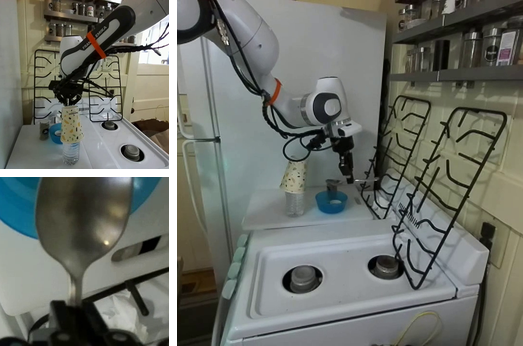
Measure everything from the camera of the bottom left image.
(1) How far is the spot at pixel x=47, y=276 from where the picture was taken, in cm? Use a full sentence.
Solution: The range from the camera to the spot at pixel x=47, y=276 is 29.5 cm.
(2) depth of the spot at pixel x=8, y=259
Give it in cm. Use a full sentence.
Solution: From where the picture was taken, the spot at pixel x=8, y=259 is about 27.6 cm away.
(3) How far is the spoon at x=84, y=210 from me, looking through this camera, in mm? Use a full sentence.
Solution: The spoon at x=84, y=210 appears at a camera distance of 160 mm.
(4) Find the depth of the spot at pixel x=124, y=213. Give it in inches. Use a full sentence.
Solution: From the viewpoint of this photo, the spot at pixel x=124, y=213 is 6.5 in away.
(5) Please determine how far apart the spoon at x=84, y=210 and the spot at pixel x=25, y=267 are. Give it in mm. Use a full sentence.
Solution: The spoon at x=84, y=210 and the spot at pixel x=25, y=267 sit about 137 mm from each other.
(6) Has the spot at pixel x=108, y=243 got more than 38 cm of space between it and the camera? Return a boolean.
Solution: False
